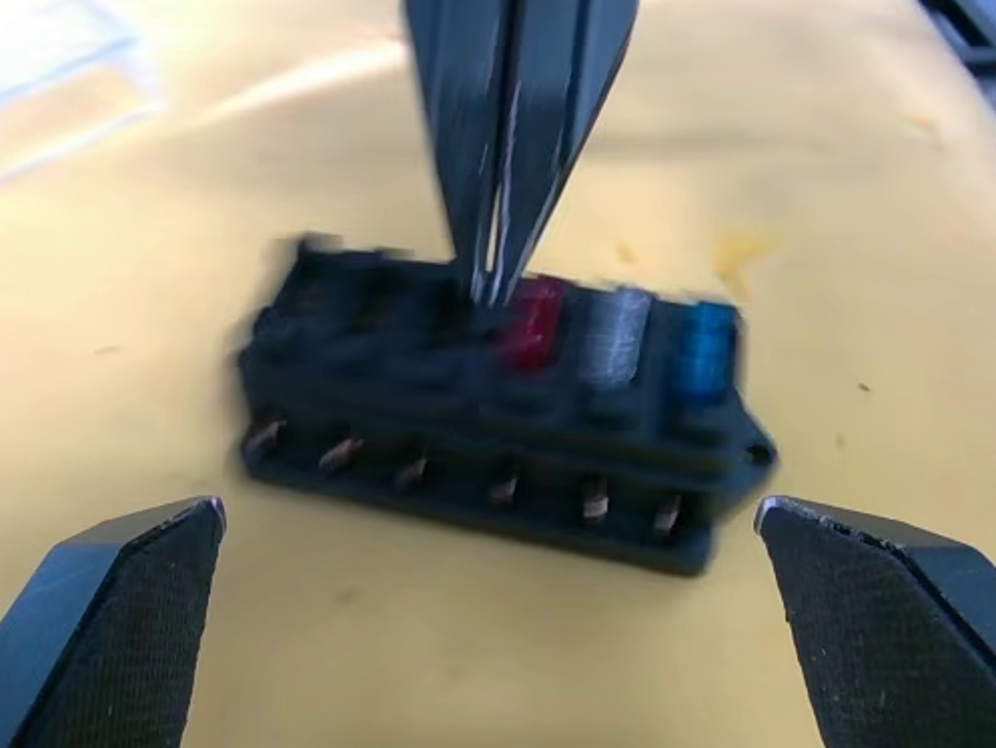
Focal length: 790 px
Question: The red fuse at 536,323 from the grey fuse at 622,339, distance?
Answer: The distance of the red fuse at 536,323 from the grey fuse at 622,339 is about 0.6 in.

Question: How far back from the lens is the blue fuse at 700,349?
Answer: The distance from the camera to the blue fuse at 700,349 is 5.6 in.

Question: What would you say the width of the blue fuse at 700,349 is?
Answer: The blue fuse at 700,349 has a width of 0.4 in.

